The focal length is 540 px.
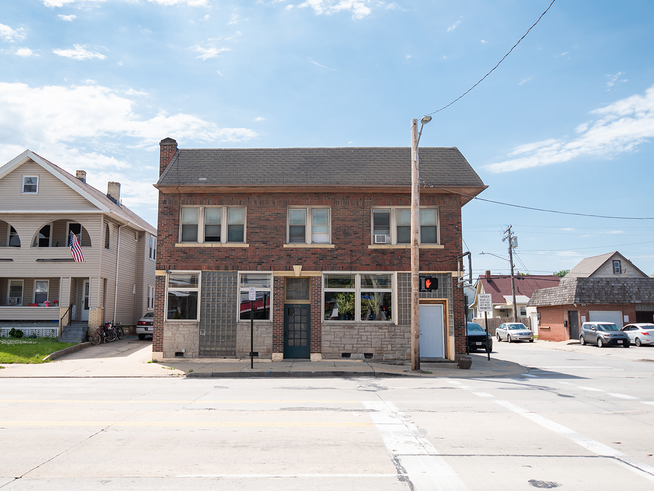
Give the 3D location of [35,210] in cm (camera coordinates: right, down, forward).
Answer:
(-1525, -185, 2739)

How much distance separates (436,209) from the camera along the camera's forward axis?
871 inches

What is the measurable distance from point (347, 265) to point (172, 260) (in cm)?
704

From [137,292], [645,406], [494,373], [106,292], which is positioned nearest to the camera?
[645,406]

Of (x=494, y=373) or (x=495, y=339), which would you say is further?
(x=495, y=339)

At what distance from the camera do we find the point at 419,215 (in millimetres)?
22311

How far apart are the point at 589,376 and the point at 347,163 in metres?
11.8

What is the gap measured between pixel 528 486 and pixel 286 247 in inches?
640

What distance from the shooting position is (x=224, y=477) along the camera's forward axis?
6.21m

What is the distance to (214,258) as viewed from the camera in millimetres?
21541

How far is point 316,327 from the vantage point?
70.2ft

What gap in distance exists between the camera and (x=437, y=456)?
7218 mm

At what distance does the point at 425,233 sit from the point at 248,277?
24.1 ft

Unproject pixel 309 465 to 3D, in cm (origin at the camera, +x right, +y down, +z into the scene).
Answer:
(-22, 271, 674)

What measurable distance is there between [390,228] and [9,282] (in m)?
21.7

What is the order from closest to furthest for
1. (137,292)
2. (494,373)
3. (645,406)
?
(645,406) < (494,373) < (137,292)

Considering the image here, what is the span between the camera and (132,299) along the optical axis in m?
33.4

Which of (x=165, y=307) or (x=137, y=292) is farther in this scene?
(x=137, y=292)

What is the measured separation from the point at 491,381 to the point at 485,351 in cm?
1186

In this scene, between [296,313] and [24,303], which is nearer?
[296,313]

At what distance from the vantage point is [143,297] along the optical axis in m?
35.0

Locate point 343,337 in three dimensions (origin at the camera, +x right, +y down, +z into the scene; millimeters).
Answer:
(633, 3625, 21410)

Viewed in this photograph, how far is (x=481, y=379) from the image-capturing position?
16881 mm
